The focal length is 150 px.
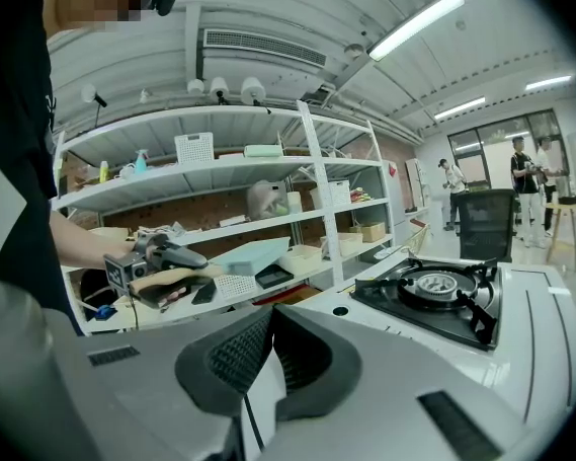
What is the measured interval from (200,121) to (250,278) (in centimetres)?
114.6

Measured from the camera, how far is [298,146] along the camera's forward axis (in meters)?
1.765

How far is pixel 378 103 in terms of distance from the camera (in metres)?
2.291

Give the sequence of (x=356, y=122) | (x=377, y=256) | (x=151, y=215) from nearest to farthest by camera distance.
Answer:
(x=151, y=215)
(x=377, y=256)
(x=356, y=122)

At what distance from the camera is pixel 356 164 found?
1393 millimetres

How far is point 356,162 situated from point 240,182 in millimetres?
1145

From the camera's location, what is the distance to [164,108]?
3.751 feet

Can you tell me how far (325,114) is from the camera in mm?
2095

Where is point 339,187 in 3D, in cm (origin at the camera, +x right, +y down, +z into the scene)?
(45.5, -37.0, 129.7)

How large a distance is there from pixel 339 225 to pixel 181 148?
196.5 cm

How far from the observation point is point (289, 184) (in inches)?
67.26

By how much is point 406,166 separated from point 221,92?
4.287m

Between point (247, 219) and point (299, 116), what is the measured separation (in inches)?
37.24

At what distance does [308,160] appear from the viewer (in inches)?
43.80

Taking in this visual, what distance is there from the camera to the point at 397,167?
3079 millimetres

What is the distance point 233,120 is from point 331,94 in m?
1.552

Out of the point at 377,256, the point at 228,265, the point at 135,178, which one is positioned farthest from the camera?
the point at 377,256

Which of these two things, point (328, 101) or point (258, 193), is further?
point (328, 101)

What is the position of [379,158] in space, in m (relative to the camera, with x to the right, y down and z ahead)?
(1.065, -0.824, 1.567)

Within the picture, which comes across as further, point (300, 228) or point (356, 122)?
point (356, 122)

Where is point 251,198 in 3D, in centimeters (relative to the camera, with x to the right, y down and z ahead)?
(-25.3, -22.7, 104.0)

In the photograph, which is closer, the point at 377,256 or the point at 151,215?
the point at 151,215

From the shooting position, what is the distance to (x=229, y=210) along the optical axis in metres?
1.471
